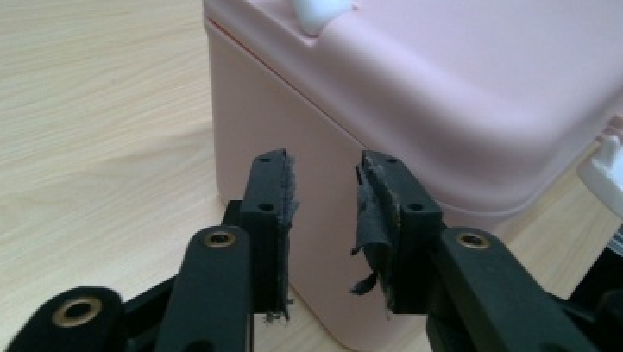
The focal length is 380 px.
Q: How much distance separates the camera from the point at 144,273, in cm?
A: 20.9 cm
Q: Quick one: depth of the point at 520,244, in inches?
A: 10.6 in
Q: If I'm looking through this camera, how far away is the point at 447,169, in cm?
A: 9.3 cm
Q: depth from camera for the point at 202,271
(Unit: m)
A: 0.060 m
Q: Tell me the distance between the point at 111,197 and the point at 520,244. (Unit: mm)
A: 281 mm
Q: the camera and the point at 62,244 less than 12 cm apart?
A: nope
